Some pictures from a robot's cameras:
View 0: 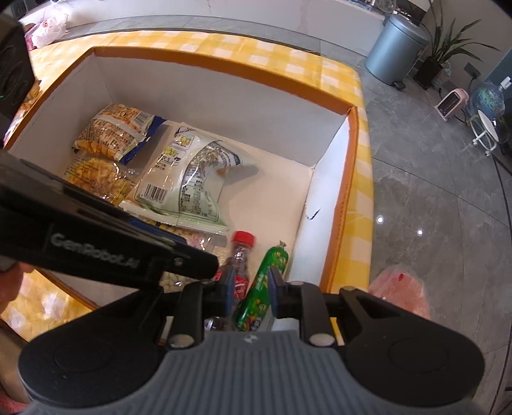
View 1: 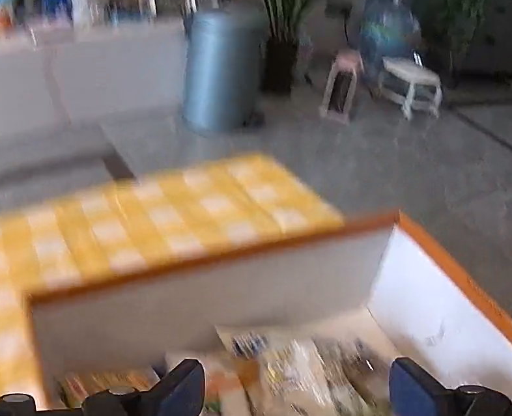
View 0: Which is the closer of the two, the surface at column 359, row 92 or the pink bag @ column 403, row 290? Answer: The surface at column 359, row 92.
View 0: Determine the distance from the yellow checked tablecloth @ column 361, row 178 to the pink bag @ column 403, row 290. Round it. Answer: Around 12 inches.
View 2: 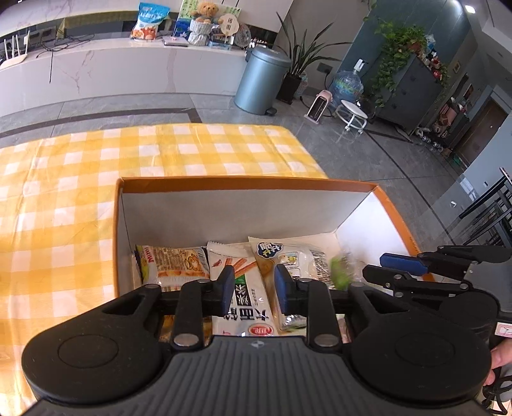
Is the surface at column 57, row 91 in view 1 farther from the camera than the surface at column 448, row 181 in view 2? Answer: No.
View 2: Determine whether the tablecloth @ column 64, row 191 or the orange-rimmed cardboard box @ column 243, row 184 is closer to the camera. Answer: The orange-rimmed cardboard box.
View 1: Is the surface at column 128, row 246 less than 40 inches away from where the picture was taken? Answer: Yes.
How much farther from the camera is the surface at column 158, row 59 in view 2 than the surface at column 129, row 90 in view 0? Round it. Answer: 31 inches.
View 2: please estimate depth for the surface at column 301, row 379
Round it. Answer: Around 2 inches.
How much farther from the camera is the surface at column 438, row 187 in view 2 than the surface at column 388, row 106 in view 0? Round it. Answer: 40 inches.
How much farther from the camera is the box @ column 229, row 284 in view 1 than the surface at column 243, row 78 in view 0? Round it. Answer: 6 inches.
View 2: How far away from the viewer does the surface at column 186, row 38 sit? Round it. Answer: Around 45 inches.
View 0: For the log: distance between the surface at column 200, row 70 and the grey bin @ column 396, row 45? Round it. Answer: Around 48 inches.
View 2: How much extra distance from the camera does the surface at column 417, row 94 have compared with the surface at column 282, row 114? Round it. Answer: Around 21 inches.
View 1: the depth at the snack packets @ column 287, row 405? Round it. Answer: Around 12 inches.
